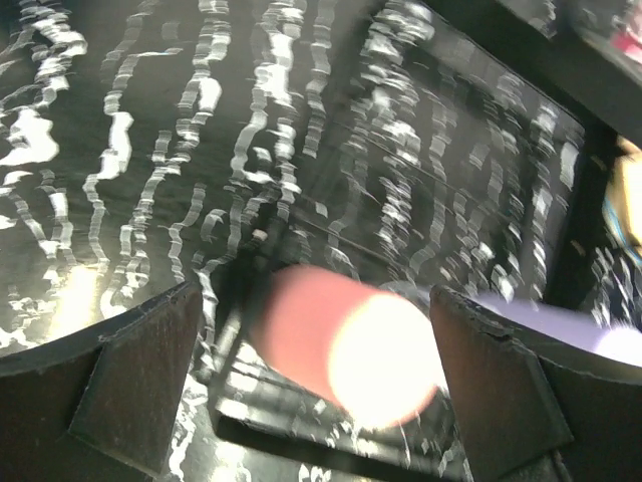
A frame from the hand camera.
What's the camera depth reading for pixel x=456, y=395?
roughly 12.2cm
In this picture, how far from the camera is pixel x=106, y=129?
roughly 28.7cm
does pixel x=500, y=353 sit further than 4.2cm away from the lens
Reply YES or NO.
YES
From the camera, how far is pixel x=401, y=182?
roughly 37.5cm
